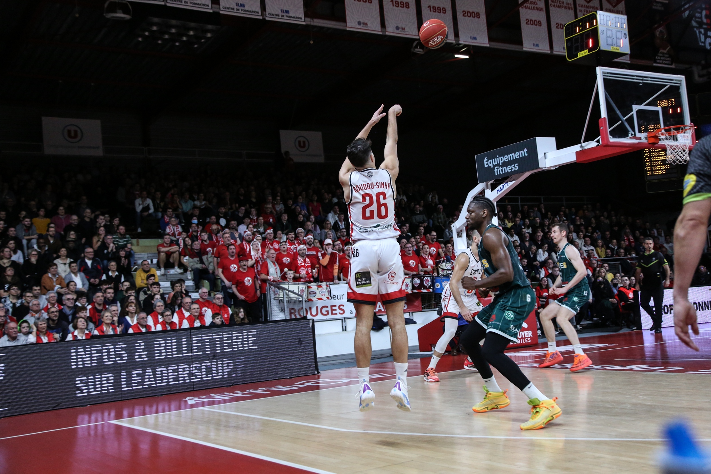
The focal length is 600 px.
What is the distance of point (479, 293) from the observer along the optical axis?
5492 mm

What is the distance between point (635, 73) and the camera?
38.8ft

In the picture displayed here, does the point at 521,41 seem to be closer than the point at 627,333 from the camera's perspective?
No

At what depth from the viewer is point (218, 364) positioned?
32.3ft

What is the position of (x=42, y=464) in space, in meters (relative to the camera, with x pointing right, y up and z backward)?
(-2.63, -1.91, -5.07)

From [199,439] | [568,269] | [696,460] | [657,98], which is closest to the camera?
[696,460]

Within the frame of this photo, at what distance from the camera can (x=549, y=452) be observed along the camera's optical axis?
4.08 m

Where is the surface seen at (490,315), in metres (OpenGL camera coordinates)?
(1.26, -0.73, -5.63)

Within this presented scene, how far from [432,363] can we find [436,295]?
7099mm

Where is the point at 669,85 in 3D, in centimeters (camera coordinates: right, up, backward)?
(641, 309, -1229)

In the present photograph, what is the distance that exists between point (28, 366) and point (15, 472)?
412cm

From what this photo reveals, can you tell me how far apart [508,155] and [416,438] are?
25.2 feet

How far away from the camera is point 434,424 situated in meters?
5.40

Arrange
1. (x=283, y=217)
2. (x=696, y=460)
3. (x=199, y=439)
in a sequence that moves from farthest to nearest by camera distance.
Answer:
(x=283, y=217) → (x=199, y=439) → (x=696, y=460)

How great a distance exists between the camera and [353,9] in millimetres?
15227

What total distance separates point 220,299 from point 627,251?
16.7 meters

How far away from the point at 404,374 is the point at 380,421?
628 mm

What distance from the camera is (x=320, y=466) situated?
4.18m

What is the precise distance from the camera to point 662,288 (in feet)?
47.1

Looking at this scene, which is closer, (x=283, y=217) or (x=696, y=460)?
(x=696, y=460)

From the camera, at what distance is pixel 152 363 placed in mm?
9367

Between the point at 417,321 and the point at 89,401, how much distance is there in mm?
8399

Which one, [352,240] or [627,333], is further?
[627,333]
